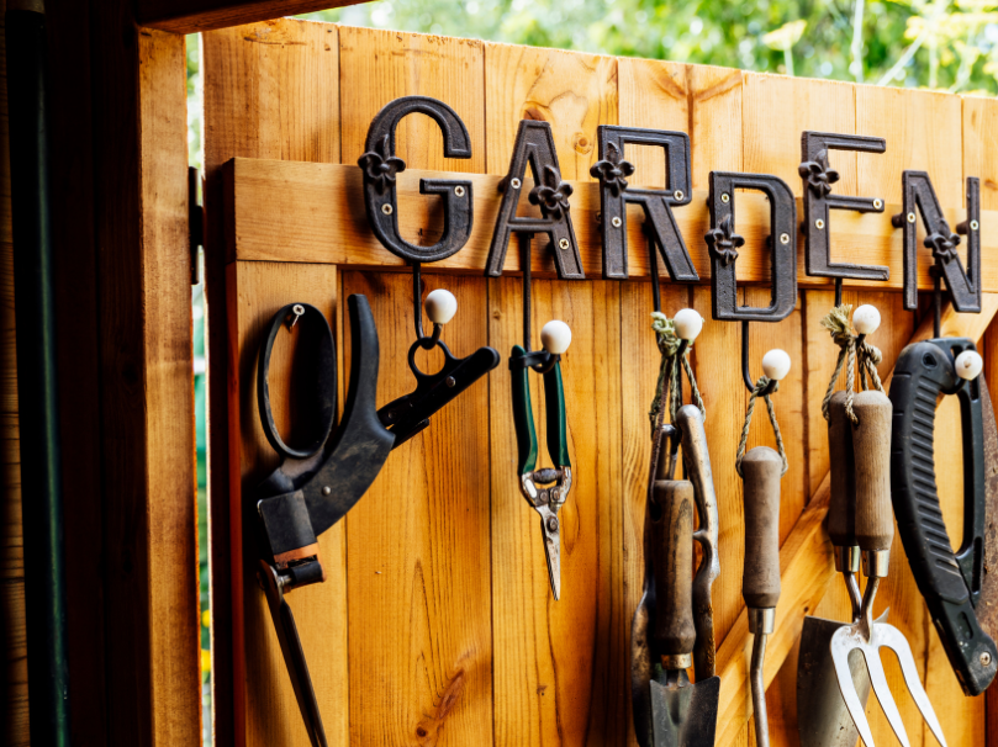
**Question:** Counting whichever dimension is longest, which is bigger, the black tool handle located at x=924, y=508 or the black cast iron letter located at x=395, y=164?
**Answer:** The black tool handle

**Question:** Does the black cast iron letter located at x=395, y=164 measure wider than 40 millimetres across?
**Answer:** Yes

